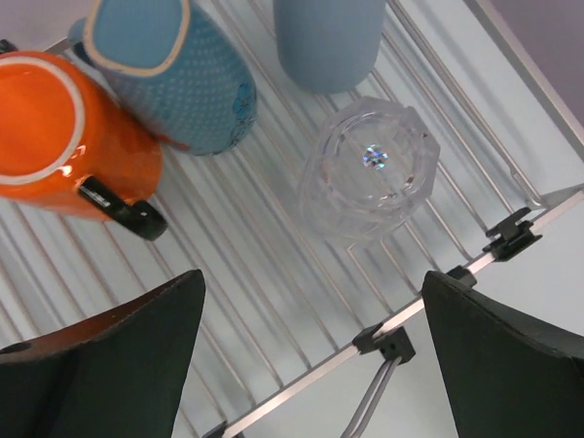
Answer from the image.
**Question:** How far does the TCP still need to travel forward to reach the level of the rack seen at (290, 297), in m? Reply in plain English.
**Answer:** Moving straight along its axis, the tool tip reaches the level of the rack seen at (290, 297) after 0.079 m.

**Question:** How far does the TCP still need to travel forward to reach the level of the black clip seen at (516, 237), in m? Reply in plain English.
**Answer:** Moving straight along its axis, the tool tip reaches the level of the black clip seen at (516, 237) after 0.072 m.

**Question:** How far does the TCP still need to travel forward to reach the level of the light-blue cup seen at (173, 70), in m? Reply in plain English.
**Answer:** Moving straight along its axis, the tool tip reaches the level of the light-blue cup seen at (173, 70) after 0.096 m.

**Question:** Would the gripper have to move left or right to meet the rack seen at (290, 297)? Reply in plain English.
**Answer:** Relative to the end effector, the rack seen at (290, 297) falls on the left.

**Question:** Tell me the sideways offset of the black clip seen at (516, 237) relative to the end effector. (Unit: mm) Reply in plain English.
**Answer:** With respect to the gripper tips, the lateral displacement of the black clip seen at (516, 237) is 131 mm to the right.

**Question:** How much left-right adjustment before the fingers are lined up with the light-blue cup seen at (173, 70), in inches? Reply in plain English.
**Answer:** I need to move sideways to line up with the light-blue cup seen at (173, 70), and the move is 2.7 in to the left.

